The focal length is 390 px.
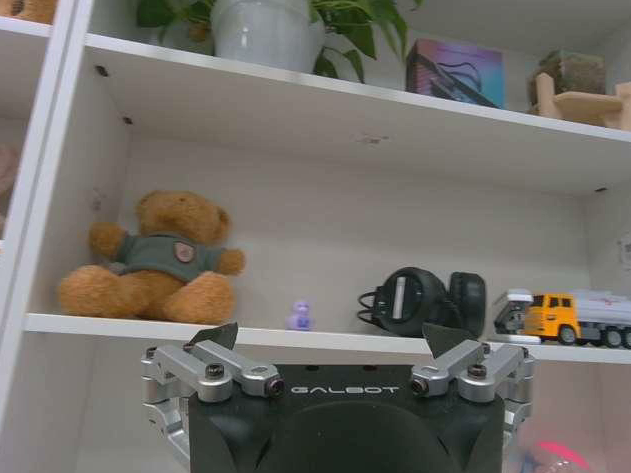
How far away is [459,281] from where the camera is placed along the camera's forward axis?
1.830ft

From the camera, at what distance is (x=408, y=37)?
2.831 feet

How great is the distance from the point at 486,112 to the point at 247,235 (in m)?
0.440

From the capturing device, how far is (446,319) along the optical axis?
522 millimetres

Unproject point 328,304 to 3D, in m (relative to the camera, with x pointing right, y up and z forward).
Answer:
(0.024, -0.126, 0.721)

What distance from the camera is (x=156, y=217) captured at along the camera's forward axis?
1.937ft

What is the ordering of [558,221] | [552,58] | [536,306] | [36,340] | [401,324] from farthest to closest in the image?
[558,221], [552,58], [536,306], [401,324], [36,340]

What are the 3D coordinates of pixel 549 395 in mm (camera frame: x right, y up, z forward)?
(462, -315, 768)

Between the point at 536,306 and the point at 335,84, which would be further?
the point at 536,306

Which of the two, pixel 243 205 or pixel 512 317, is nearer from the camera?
pixel 512 317

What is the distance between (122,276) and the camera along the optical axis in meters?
0.505

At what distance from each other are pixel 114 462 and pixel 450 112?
745 mm

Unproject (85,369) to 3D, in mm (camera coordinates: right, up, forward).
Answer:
(-354, -205, 592)

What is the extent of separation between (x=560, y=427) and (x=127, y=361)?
81.6cm

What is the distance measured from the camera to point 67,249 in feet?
1.620

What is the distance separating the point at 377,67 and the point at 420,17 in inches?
5.78

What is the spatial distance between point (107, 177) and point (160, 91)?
159 mm

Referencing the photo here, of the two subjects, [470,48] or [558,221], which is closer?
[470,48]

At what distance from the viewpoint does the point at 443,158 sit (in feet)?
2.396

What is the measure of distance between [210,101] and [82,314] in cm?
34.6

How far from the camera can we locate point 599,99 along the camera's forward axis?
27.96 inches

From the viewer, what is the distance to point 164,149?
2.348ft

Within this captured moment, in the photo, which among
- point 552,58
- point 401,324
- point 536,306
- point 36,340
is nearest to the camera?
point 36,340
